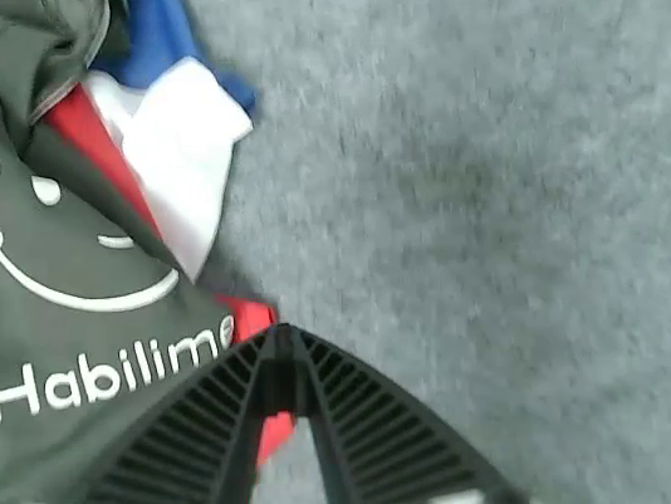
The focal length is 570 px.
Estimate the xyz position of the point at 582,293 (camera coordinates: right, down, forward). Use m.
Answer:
(0.116, 0.019, 0.271)

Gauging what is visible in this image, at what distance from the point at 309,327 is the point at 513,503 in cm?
20.2

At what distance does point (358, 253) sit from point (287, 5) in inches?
5.32

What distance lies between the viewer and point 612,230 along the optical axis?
27.2 cm

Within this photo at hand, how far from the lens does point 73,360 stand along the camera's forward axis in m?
0.225

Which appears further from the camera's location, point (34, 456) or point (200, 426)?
point (34, 456)

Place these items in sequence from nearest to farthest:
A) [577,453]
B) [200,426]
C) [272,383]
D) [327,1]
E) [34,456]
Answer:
[200,426] < [272,383] < [34,456] < [577,453] < [327,1]

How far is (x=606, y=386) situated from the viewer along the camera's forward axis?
267 mm

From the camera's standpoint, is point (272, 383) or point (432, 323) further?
point (432, 323)

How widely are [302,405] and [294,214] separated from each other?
169mm

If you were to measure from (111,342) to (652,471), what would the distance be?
245mm

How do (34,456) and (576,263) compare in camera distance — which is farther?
(576,263)

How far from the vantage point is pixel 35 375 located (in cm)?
22.5

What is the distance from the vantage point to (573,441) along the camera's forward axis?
0.266m

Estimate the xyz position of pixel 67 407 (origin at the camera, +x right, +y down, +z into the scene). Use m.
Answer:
(-0.107, 0.062, 0.226)

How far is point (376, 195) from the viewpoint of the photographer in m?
0.280

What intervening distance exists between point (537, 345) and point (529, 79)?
130 millimetres

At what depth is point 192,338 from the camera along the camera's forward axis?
0.237 metres

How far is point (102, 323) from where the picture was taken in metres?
0.226

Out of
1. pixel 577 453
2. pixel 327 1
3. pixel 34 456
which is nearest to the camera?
pixel 34 456

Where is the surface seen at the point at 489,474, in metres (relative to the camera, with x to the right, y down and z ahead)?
(0.023, 0.033, 0.086)

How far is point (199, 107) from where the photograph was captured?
0.871 feet
